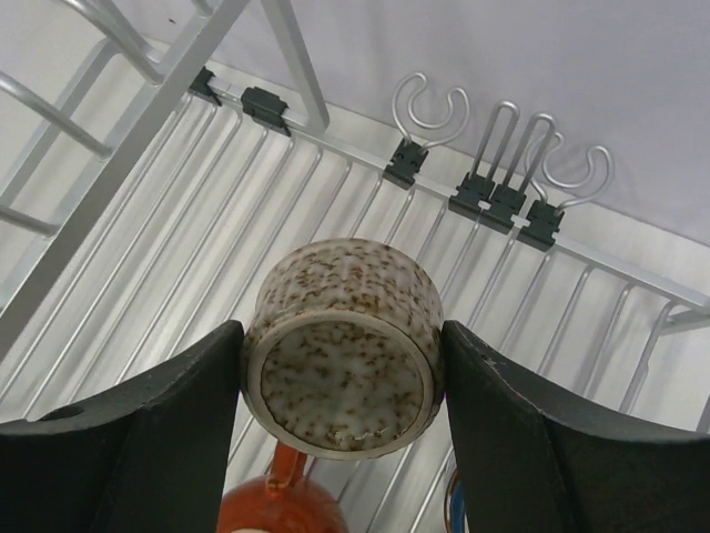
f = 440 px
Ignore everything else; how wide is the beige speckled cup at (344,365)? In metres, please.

0.058 metres.

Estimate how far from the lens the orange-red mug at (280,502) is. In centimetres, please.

20.9 centimetres.

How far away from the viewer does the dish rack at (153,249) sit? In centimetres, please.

35.4 centimetres.

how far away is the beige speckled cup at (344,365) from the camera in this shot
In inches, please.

5.3 inches.

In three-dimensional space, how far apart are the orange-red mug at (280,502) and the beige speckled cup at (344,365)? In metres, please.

0.116 metres.

